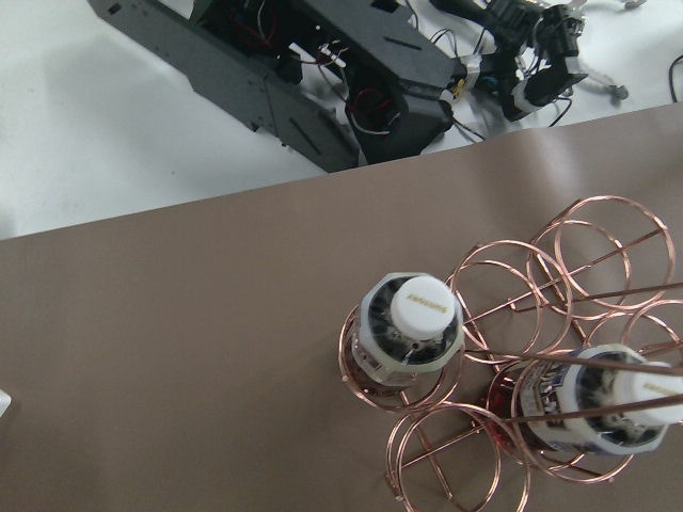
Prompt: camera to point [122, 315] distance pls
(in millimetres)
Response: approximately 472 millimetres

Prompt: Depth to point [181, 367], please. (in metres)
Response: approximately 0.46 metres

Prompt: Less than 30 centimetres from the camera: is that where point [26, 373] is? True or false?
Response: false

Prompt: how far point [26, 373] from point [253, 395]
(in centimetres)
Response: approximately 21 centimetres

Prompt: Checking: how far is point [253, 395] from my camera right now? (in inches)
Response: approximately 18 inches

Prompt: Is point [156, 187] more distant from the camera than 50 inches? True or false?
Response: false

